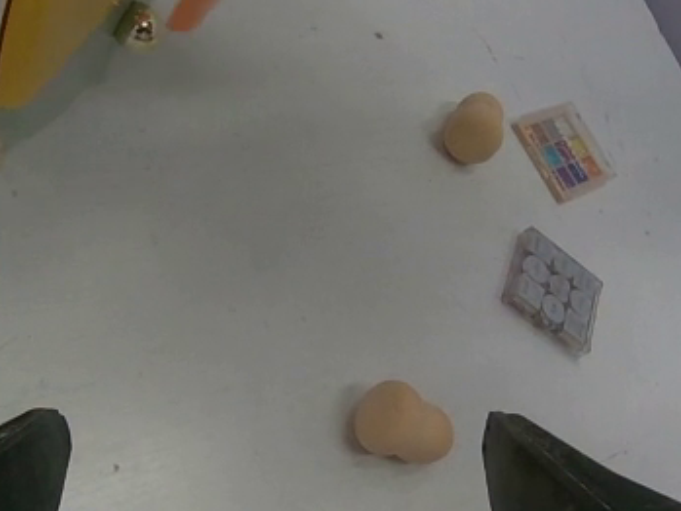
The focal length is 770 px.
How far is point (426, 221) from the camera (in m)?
0.489
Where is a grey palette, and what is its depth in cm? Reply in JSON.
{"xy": [553, 287], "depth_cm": 51.1}
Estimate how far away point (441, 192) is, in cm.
50.6
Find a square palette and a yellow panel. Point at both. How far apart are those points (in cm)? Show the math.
Square palette: pixel (564, 151), depth ~ 58.7 cm
Yellow panel: pixel (53, 4), depth ~ 23.4 cm
Gap across the image ~ 28.3 cm
Depth gap = 58.7 - 23.4 = 35.3 cm
Total distance = sqrt(gap across the image**2 + depth gap**2) = sqrt(28.3**2 + 35.3**2) = 45.2 cm
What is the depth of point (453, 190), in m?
0.513
